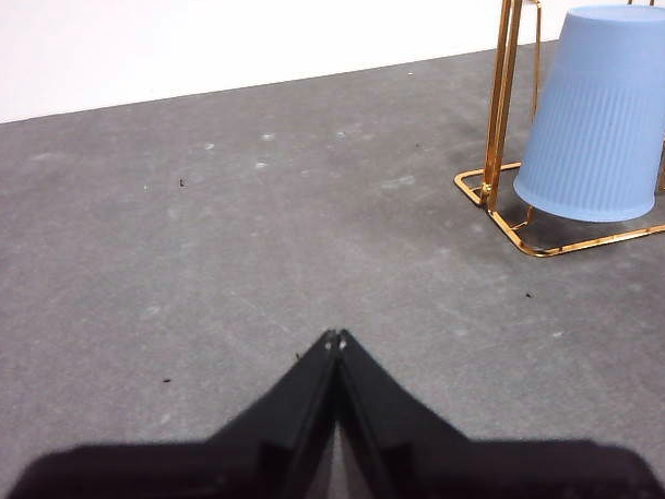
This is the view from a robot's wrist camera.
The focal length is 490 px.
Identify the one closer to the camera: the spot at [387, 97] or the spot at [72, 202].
The spot at [72, 202].
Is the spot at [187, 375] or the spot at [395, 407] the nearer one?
The spot at [395, 407].
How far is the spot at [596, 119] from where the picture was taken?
26.7 centimeters.
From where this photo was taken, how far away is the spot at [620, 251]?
33.5 centimeters.
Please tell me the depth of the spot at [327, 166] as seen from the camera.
47.6 centimeters.
